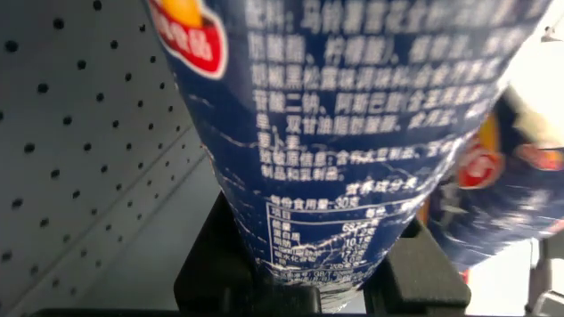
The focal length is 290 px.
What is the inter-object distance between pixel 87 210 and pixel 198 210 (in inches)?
4.18

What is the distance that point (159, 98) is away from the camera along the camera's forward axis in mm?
248

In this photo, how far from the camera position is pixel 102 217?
9.31 inches

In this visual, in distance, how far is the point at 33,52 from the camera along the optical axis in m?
0.152

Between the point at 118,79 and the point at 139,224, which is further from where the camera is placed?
the point at 139,224

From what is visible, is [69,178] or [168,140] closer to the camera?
[69,178]

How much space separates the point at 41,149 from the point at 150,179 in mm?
106

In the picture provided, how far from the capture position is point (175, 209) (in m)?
0.304

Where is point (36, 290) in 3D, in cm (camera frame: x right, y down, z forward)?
(-17.5, 9.4, 20.3)

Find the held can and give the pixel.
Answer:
(352,133)

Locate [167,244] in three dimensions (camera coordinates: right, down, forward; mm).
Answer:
(-111, 84, 280)

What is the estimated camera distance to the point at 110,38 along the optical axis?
0.187 metres

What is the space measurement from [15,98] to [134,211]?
0.143 m

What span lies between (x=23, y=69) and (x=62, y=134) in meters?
0.044

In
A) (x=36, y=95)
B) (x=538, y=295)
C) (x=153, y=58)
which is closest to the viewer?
(x=36, y=95)

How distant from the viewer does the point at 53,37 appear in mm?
158

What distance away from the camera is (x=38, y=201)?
0.183m

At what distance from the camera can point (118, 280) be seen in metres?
0.255
